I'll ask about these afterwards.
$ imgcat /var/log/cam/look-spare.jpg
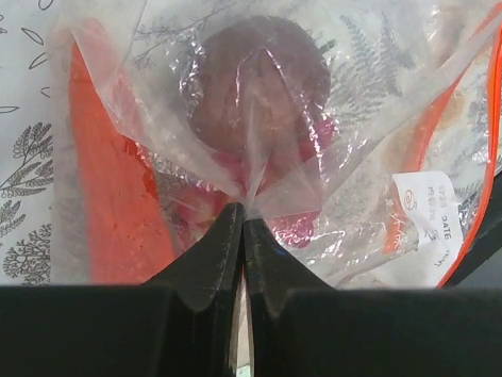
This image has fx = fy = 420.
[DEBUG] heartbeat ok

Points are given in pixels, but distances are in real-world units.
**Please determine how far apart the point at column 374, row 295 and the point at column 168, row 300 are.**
It's about 0.7 inches.

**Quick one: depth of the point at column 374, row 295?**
Estimated at 1.3 inches.

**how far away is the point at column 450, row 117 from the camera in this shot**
11.8 inches or so.

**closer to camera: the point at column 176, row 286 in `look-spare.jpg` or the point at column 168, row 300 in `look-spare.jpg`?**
The nearer one is the point at column 168, row 300 in `look-spare.jpg`.

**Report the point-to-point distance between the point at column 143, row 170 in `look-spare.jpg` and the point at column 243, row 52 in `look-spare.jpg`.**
They're about 2.8 inches apart.

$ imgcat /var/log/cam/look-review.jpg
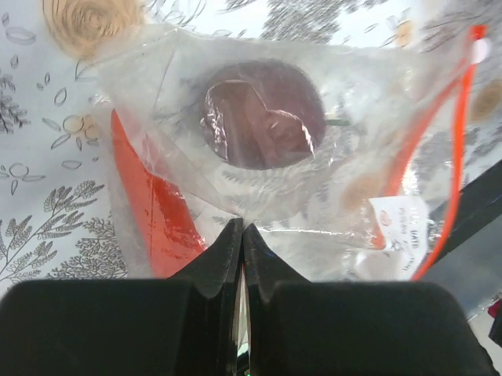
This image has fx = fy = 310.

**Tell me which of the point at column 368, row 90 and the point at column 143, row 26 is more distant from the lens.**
The point at column 368, row 90, it's more distant.

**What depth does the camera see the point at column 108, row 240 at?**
Maybe 7.8 inches.

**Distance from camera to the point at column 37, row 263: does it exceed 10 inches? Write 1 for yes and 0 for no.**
0

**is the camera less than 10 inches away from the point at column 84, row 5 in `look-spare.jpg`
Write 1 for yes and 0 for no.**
1

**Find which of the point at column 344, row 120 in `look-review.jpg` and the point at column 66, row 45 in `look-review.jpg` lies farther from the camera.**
The point at column 344, row 120 in `look-review.jpg` is deeper.

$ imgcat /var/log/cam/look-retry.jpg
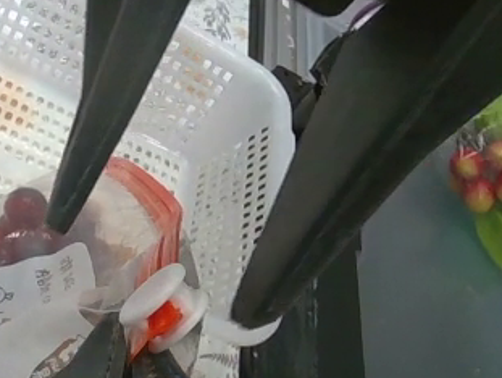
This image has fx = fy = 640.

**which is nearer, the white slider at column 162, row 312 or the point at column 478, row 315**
The nearer one is the white slider at column 162, row 312.

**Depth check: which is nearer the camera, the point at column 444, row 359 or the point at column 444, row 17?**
Should be the point at column 444, row 17.

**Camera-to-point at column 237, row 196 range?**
It's 20.3 inches away.

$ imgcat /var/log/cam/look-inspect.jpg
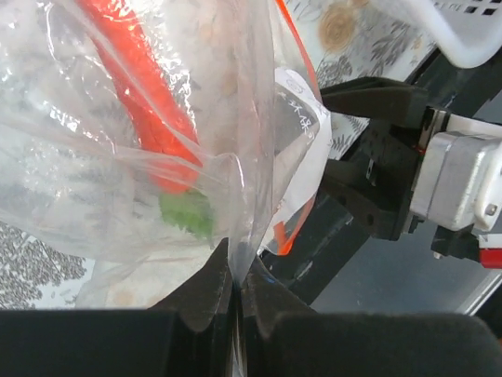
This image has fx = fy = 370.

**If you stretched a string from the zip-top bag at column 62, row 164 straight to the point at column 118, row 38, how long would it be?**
Around 4.0 inches.

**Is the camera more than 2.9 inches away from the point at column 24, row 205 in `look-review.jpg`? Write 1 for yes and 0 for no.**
1

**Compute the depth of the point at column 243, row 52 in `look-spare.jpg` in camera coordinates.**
I'd say 7.5 inches.

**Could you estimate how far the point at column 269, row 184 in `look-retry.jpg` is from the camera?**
The point at column 269, row 184 in `look-retry.jpg` sits about 19.4 inches away.

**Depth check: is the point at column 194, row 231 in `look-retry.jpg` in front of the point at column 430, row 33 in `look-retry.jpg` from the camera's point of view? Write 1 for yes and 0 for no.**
0

